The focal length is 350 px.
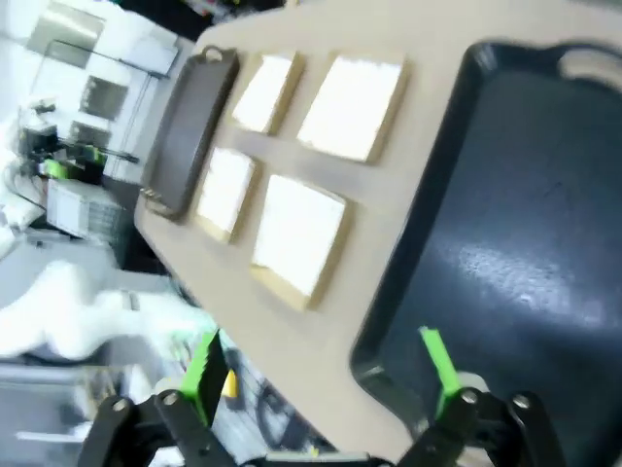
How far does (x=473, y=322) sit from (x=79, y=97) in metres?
4.026

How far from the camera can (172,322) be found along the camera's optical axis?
0.856 metres

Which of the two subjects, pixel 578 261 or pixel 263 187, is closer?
pixel 578 261

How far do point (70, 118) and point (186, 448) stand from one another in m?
4.040

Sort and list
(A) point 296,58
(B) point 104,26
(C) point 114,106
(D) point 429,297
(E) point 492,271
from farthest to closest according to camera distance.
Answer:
1. (C) point 114,106
2. (B) point 104,26
3. (A) point 296,58
4. (D) point 429,297
5. (E) point 492,271

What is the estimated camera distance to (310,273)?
42.1 cm

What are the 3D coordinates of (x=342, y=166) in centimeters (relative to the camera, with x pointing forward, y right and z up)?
(42.9, 3.3, 9.2)

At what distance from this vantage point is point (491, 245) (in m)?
0.293

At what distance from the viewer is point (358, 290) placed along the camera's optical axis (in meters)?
0.388

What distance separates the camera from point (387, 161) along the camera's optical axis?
15.22 inches

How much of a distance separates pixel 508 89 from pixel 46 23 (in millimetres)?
3981

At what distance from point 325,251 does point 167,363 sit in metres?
0.896

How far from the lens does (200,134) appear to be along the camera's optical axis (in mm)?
674

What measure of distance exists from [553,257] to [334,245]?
0.236 meters

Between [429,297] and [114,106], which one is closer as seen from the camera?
[429,297]

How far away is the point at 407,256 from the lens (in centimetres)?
34.1

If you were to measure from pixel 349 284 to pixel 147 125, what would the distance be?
3.874m

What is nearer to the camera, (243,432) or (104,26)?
(243,432)

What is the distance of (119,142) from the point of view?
342.4 centimetres

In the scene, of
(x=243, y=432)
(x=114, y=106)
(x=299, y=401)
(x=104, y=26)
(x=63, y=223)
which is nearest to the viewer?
(x=299, y=401)

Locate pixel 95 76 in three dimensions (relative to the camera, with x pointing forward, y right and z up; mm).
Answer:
(2910, -2307, 1727)

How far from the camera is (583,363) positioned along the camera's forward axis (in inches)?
8.56

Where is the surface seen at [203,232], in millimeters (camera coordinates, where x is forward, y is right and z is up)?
(645, -212, 18)
